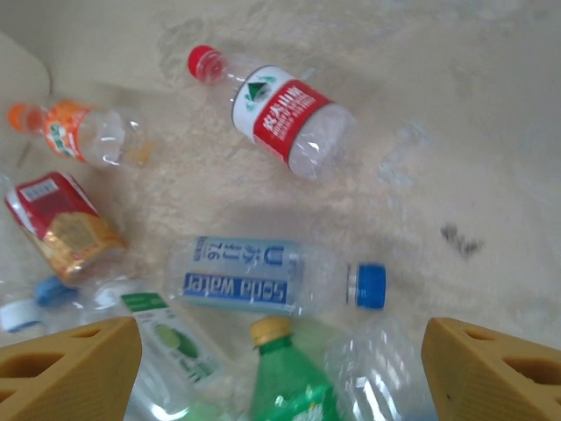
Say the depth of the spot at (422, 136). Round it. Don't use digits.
twenty-eight centimetres
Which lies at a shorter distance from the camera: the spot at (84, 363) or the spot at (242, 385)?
the spot at (84, 363)
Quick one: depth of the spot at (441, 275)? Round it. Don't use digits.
twenty-six centimetres
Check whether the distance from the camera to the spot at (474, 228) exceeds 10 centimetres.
yes
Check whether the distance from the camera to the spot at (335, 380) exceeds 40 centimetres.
no
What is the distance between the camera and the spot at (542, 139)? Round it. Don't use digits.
twenty-six centimetres
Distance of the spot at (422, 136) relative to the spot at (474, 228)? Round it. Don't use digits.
eight centimetres
